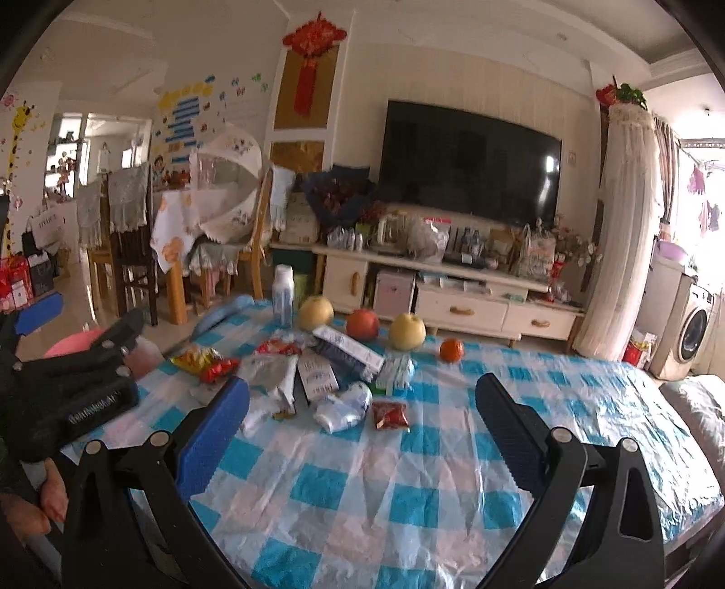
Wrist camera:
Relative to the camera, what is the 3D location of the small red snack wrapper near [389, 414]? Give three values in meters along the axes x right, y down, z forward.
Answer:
(0.033, 0.157, 0.361)
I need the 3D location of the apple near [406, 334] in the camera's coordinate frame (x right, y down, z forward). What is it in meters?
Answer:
(0.085, 0.070, 0.564)
